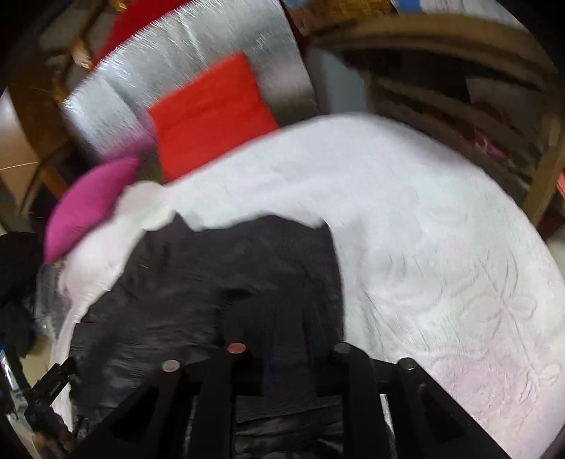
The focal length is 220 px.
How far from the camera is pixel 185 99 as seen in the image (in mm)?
556

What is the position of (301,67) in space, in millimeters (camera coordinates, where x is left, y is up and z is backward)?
(-55, 667, -598)

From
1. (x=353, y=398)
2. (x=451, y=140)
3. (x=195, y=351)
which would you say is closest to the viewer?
(x=353, y=398)

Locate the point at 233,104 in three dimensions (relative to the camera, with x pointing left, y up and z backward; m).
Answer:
(0.165, 0.444, -0.550)

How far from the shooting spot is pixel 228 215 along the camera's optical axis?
36.2 centimetres

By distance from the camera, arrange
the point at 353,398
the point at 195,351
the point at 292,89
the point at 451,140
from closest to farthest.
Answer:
the point at 353,398 → the point at 195,351 → the point at 451,140 → the point at 292,89

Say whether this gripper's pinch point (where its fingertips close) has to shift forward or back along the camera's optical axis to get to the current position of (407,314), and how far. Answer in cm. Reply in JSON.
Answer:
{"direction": "forward", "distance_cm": 4.9}

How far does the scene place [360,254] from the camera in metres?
0.238

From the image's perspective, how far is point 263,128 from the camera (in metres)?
0.572

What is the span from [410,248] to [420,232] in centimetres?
2.8

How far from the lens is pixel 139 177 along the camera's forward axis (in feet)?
2.100

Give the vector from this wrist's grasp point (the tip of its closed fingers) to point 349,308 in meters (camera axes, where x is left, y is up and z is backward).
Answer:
(-0.061, -0.024, -0.076)

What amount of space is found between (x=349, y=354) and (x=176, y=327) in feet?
0.703

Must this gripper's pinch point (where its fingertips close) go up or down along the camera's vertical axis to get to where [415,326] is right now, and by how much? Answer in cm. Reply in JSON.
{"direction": "down", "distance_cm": 3.8}

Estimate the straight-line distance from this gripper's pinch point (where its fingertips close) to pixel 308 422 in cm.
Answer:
10.4

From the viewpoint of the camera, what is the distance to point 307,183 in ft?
1.140

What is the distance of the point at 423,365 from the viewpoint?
0.146 metres

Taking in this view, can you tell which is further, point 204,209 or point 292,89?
point 292,89

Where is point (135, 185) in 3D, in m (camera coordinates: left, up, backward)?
(0.492, 0.203, -0.561)

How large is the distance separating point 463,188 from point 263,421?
0.393m

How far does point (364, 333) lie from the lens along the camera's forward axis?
0.183 m

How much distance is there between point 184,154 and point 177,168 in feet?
0.162

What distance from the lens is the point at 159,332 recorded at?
8.71 inches

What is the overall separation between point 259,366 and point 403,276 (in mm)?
185

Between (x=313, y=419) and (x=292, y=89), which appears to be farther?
(x=292, y=89)

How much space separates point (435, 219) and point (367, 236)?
0.100 meters

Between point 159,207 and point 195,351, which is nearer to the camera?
point 195,351
